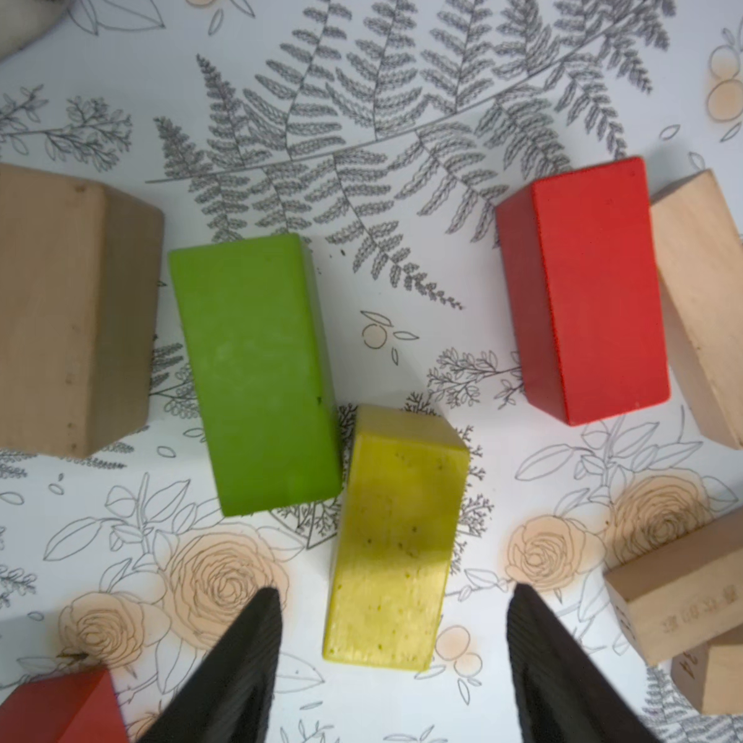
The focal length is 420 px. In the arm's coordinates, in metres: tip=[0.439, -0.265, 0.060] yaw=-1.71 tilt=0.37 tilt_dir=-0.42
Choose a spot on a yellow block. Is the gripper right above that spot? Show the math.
Yellow block: pixel (397, 541)
Where the gripper would land: (383, 571)
Offset right in the picture ≈ 0.003 m
Offset up in the picture ≈ 0.007 m
Picture right, in the arm's axes = (cos(yaw), sin(yaw)) = (cos(-1.71), sin(-1.71)) = (-0.139, -0.990)
Picture up, in the arm's axes = (-sin(yaw), cos(yaw)) = (0.990, -0.139)
Move = offset right · picture right + offset up · picture up = 0.003 · (-0.139, -0.990) + 0.007 · (0.990, -0.139) = (0.007, -0.004) m
Target = tip + move = (0.439, -0.265) + (0.007, -0.004) = (0.446, -0.269) m
Distance to move = √(0.007² + (-0.004)²) = 0.008 m
Lined up (within 0.02 m)? 0.008 < 0.02, so yes
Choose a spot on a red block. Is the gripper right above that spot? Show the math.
Red block: pixel (592, 289)
Where the gripper would land: (383, 571)
Offset right in the picture ≈ 0.051 m
Offset up in the picture ≈ 0.067 m
Picture right, in the arm's axes = (cos(yaw), sin(yaw)) = (cos(-1.71), sin(-1.71)) = (-0.139, -0.990)
Picture up, in the arm's axes = (-sin(yaw), cos(yaw)) = (0.990, -0.139)
Move = offset right · picture right + offset up · picture up = 0.051 · (-0.139, -0.990) + 0.067 · (0.990, -0.139) = (0.059, -0.060) m
Target = tip + move = (0.439, -0.265) + (0.059, -0.060) = (0.498, -0.325) m
Distance to move = √(0.059² + (-0.060)²) = 0.084 m
Lined up (within 0.02 m)? 0.084 ≥ 0.02, so no
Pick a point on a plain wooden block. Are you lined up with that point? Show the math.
Plain wooden block: pixel (719, 309)
Where the gripper would land: (383, 571)
Offset right in the picture ≈ 0.098 m
Offset up in the picture ≈ 0.063 m
Picture right, in the arm's axes = (cos(yaw), sin(yaw)) = (cos(-1.71), sin(-1.71)) = (-0.139, -0.990)
Picture up, in the arm's axes = (-sin(yaw), cos(yaw)) = (0.990, -0.139)
Move = offset right · picture right + offset up · picture up = 0.098 · (-0.139, -0.990) + 0.063 · (0.990, -0.139) = (0.049, -0.106) m
Target = tip + move = (0.439, -0.265) + (0.049, -0.106) = (0.488, -0.371) m
Distance to move = √(0.049² + (-0.106)²) = 0.117 m
Lined up (within 0.02 m)? 0.117 ≥ 0.02, so no
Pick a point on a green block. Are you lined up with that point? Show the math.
Green block: pixel (256, 374)
Where the gripper would land: (383, 571)
Offset right in the picture ≈ -0.030 m
Offset up in the picture ≈ 0.048 m
Picture right, in the arm's axes = (cos(yaw), sin(yaw)) = (cos(-1.71), sin(-1.71)) = (-0.139, -0.990)
Picture up, in the arm's axes = (-sin(yaw), cos(yaw)) = (0.990, -0.139)
Move = offset right · picture right + offset up · picture up = -0.030 · (-0.139, -0.990) + 0.048 · (0.990, -0.139) = (0.052, 0.023) m
Target = tip + move = (0.439, -0.265) + (0.052, 0.023) = (0.491, -0.242) m
Distance to move = √(0.052² + 0.023²) = 0.057 m
Lined up (within 0.02 m)? 0.057 ≥ 0.02, so no
